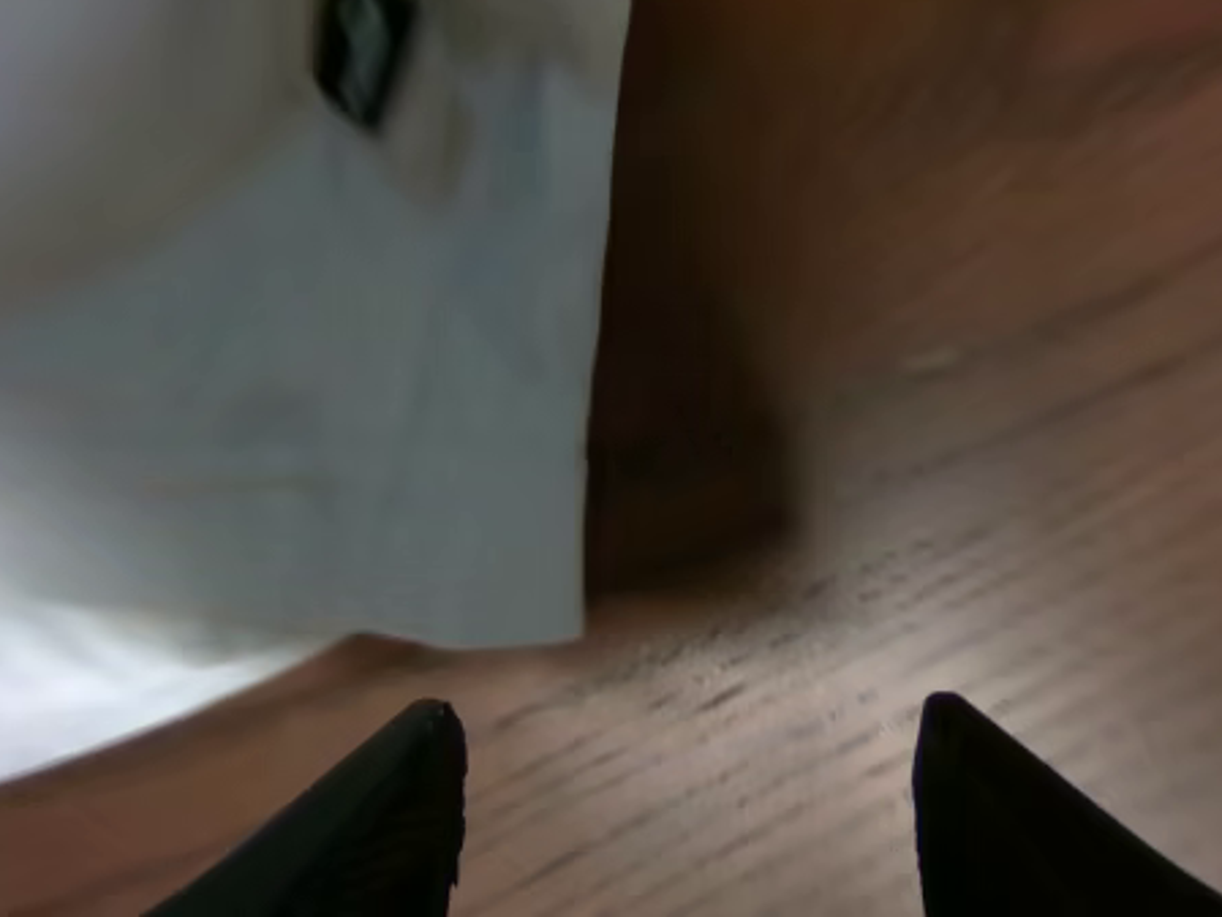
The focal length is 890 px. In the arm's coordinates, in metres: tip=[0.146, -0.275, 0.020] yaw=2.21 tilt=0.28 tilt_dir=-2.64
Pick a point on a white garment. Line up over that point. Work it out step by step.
White garment: pixel (191, 319)
Spot straight below the gripper: (654, 629)
Error right in the image ≈ -0.060 m
Error up in the image ≈ 0.043 m
Image right, in the arm's axes = (cos(yaw), sin(yaw)) = (cos(2.21), sin(2.21)) = (-0.597, 0.803)
Image up, in the arm's axes = (-sin(yaw), cos(yaw)) = (-0.803, -0.597)
Move = error right · image right + error up · image up = -0.060 · (-0.597, 0.803) + 0.043 · (-0.803, -0.597) = (0.001, -0.074) m
Goal = tip + move = (0.146, -0.275) + (0.001, -0.074) = (0.147, -0.349) m
Distance to move = √(0.001² + (-0.074)²) = 0.074 m
Lined up before moving (within 0.02 m)? 0.074 ≥ 0.02, so no
